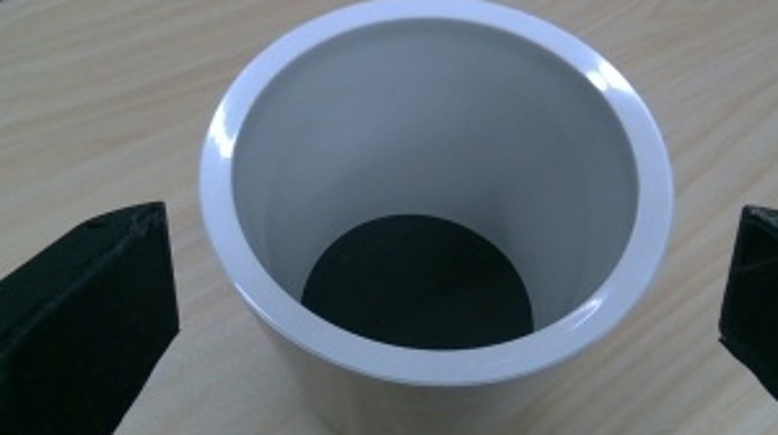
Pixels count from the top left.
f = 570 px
How wide is the white cup, so I know how far to open the claw? Measure in centimeters. Round it.
Answer:
9 centimetres.
Let me know the depth of the white cup. Measure in centimeters. Round it.
Answer:
14 centimetres.
